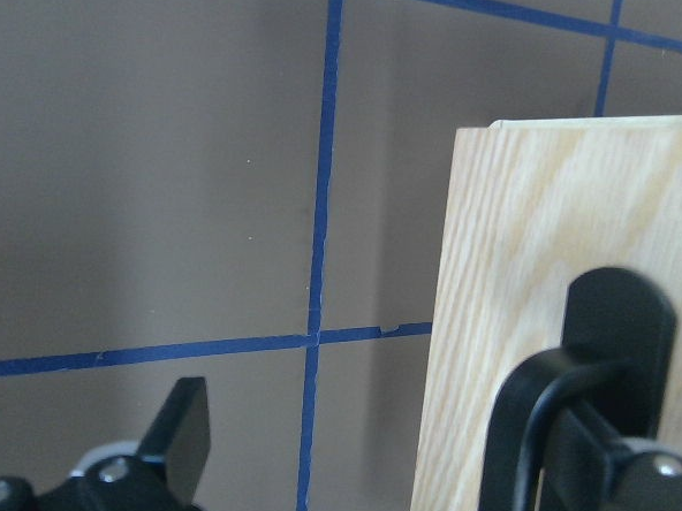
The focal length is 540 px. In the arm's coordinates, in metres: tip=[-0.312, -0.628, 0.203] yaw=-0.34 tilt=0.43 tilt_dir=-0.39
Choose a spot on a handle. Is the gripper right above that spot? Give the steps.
Handle: pixel (532, 435)
Where the gripper would land: (222, 255)
Offset right in the image ≈ 0.025 m
Offset up in the image ≈ 0.000 m
Image right, in the arm's axes = (cos(yaw), sin(yaw)) = (cos(-0.34), sin(-0.34)) = (0.943, -0.333)
Image up, in the arm's axes = (-sin(yaw), cos(yaw)) = (0.333, 0.943)
Move = offset right * image right + offset up * image up = 0.025 * (0.943, -0.333) + 0.000 * (0.333, 0.943) = (0.024, -0.008) m
New position = tip + move = (-0.312, -0.628) + (0.024, -0.008) = (-0.288, -0.636) m
Length of the move = sqrt(0.024^2 + (-0.008)^2) = 0.025 m
Lined up (within 0.02 m)? 0.025 >= 0.02, so no
